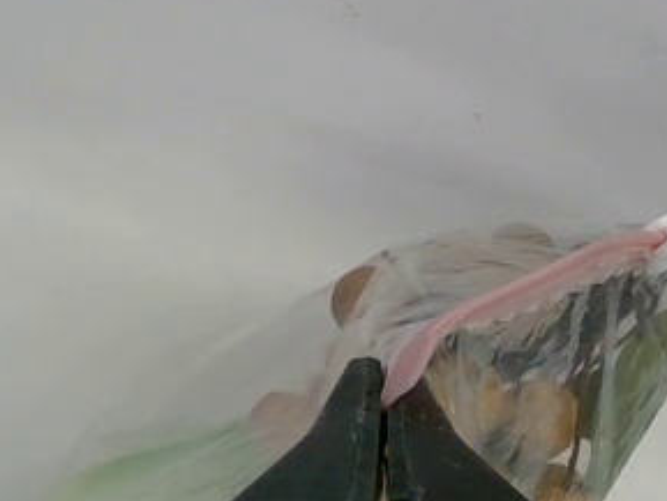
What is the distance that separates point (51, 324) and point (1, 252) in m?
0.055

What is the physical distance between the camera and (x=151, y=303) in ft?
1.603

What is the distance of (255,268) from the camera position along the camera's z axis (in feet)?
1.664

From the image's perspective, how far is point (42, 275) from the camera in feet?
1.614

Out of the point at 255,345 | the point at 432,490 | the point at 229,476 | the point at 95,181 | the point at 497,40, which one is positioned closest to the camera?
the point at 432,490

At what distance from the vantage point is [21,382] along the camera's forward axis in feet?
1.489

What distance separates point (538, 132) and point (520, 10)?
12.7 centimetres

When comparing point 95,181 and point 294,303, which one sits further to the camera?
point 95,181

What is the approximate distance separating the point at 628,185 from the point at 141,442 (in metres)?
0.343

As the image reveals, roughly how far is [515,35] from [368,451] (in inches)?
23.32

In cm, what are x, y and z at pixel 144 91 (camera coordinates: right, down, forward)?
(-11.8, -10.0, 58.1)

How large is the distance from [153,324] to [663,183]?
0.337 metres

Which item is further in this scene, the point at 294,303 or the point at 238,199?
the point at 238,199

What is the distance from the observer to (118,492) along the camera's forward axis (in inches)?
16.72

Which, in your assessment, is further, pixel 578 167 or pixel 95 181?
pixel 578 167

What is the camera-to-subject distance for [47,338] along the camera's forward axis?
1.542ft

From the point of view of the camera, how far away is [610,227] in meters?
0.554

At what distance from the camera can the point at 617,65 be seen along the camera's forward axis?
2.115 ft

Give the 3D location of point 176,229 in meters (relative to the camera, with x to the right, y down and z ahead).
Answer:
(-0.088, -0.012, 0.518)

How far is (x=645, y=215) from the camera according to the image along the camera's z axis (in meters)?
0.564

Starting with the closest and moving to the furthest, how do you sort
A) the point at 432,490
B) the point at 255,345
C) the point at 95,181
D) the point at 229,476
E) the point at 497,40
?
the point at 432,490
the point at 229,476
the point at 255,345
the point at 95,181
the point at 497,40

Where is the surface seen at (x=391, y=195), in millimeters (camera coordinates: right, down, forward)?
(36, -34, 550)
